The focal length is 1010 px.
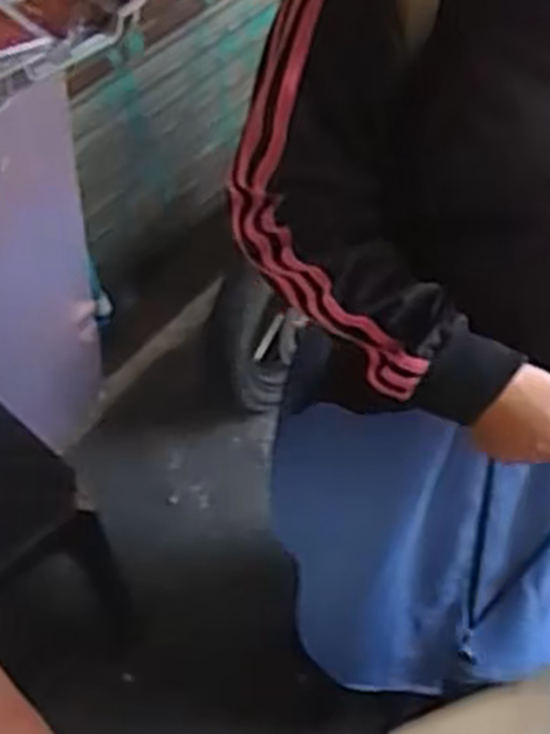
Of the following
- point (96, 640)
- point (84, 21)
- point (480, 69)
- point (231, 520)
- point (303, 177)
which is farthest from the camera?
point (231, 520)

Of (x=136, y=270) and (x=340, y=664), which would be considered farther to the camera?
(x=136, y=270)

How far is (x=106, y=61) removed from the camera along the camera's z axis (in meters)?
1.670

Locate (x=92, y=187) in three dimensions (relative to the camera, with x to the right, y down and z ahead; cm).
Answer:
(-32.4, -31.8, 176.5)

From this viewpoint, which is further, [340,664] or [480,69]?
[340,664]

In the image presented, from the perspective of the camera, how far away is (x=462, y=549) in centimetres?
108.5

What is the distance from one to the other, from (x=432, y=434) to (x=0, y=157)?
64.9 cm

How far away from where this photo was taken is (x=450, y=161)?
2.387 ft

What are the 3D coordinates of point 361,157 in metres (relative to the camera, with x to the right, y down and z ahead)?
(0.062, -0.154, 0.745)

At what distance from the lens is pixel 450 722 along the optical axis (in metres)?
0.501

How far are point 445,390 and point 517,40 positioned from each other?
39.0 cm

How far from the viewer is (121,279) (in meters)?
1.859

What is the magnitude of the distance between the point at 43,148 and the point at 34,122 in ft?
0.174

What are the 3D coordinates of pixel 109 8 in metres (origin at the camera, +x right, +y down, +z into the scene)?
(-0.188, -0.405, 1.128)

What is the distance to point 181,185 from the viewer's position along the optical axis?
195.4cm

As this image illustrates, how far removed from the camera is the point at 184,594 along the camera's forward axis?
5.309ft

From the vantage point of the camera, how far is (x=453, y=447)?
3.283 feet

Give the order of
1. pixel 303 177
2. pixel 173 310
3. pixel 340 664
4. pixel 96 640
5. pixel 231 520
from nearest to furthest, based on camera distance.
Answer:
pixel 303 177
pixel 340 664
pixel 96 640
pixel 231 520
pixel 173 310

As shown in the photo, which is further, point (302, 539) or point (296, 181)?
point (302, 539)

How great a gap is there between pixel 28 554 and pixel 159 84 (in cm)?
93.0

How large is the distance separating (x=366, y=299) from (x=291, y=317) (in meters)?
0.916

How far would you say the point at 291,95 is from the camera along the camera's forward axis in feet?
2.354

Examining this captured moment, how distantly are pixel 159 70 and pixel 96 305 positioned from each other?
0.458m
